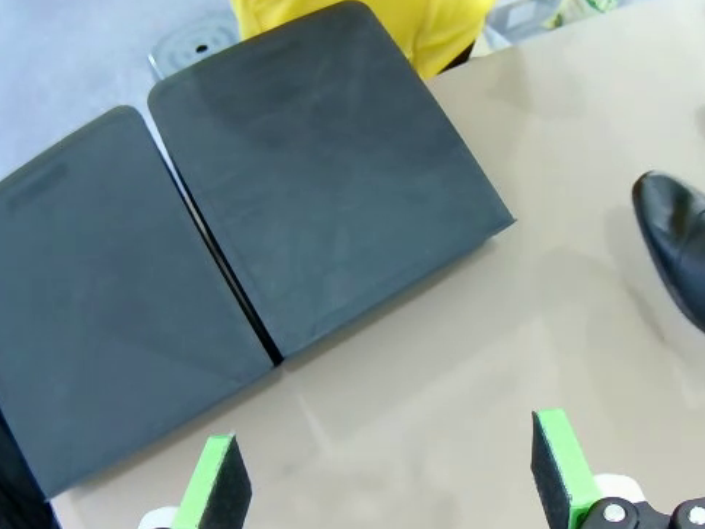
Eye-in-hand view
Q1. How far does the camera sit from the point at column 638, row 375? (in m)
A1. 0.42 m

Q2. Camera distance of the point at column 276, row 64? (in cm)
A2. 42 cm

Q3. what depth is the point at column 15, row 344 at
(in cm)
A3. 36 cm

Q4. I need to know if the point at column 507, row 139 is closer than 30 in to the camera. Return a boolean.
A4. true

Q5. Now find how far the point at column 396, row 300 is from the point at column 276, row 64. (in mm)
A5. 228 mm

